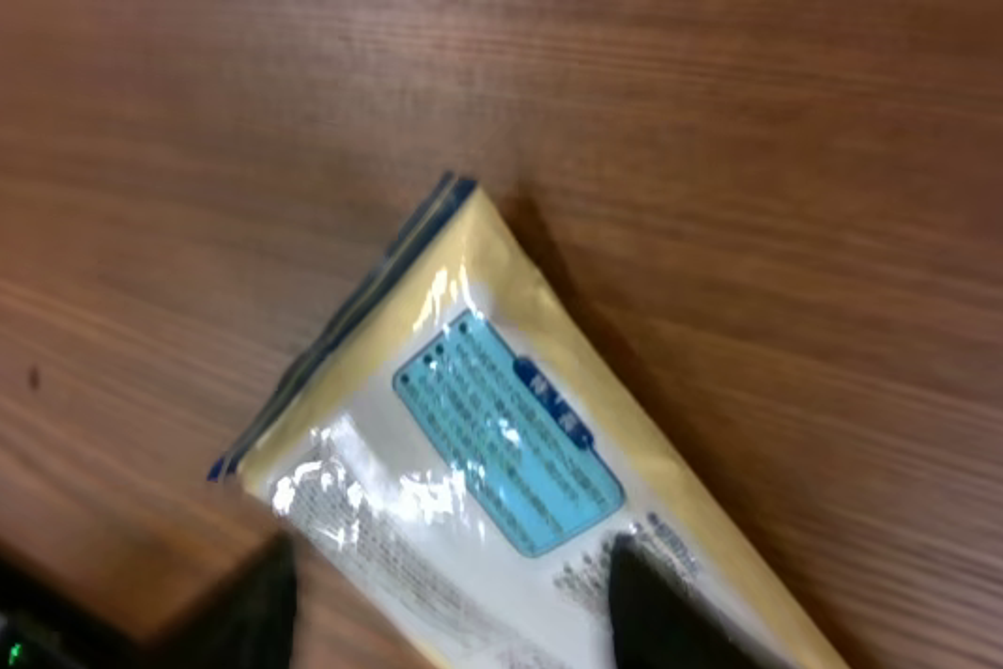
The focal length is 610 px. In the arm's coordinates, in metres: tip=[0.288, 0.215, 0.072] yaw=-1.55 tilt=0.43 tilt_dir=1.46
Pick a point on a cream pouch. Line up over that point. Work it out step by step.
Cream pouch: at (451, 448)
Where the gripper would land: (546, 416)
Error right in the picture ≈ -0.023 m
Error up in the picture ≈ -0.013 m
Picture right, in the arm's axes = (cos(yaw), sin(yaw)) = (cos(-1.55), sin(-1.55)) = (0.021, -1.000)
Picture up, in the arm's axes = (-sin(yaw), cos(yaw)) = (1.000, 0.021)
Move = error right × picture right + error up × picture up = -0.023 × (0.021, -1.000) + (-0.013) × (1.000, 0.021) = (-0.013, 0.023) m
New position = tip + move = (0.288, 0.215) + (-0.013, 0.023) = (0.275, 0.238) m
Distance to move = √((-0.013)² + 0.023²) = 0.026 m
Already lined up (within 0.02 m)? 0.026 ≥ 0.02, so no
